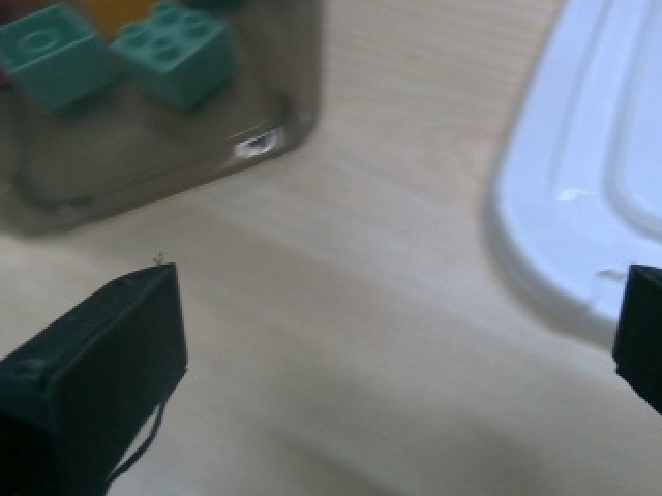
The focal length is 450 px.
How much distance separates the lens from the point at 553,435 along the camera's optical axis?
4.60 inches

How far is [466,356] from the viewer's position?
0.129 m

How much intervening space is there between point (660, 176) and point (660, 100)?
40mm

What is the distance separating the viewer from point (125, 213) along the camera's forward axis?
164 millimetres

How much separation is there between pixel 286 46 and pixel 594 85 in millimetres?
131

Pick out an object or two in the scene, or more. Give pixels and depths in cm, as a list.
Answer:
- white lid (563, 259): 13.1 cm
- bin (181, 135): 17.9 cm

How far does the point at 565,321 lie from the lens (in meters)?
0.132

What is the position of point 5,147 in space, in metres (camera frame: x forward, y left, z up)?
(0.181, 0.125, 0.039)

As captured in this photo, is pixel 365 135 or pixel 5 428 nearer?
pixel 5 428

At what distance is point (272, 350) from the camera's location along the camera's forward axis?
0.441 feet

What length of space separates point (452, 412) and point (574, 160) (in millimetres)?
96

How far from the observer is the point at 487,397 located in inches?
4.84

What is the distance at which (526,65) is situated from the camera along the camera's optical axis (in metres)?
0.194

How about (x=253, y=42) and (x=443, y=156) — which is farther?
(x=253, y=42)

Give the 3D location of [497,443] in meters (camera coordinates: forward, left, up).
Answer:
(0.117, -0.044, -0.052)

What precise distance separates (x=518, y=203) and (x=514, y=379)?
55mm

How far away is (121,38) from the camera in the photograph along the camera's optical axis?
0.177 meters

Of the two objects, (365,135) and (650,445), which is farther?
(365,135)
